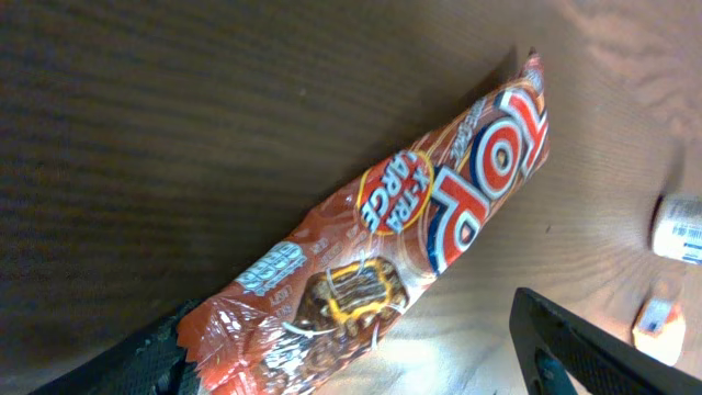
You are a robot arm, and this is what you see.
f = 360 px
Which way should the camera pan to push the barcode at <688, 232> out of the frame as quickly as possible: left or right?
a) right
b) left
b) left
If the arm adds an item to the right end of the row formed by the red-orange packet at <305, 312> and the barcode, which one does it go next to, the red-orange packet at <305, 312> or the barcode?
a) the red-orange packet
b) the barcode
b) the barcode
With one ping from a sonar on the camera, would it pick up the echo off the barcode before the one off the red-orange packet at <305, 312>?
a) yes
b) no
b) no
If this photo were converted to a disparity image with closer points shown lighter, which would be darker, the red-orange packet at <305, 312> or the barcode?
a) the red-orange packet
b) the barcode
b) the barcode
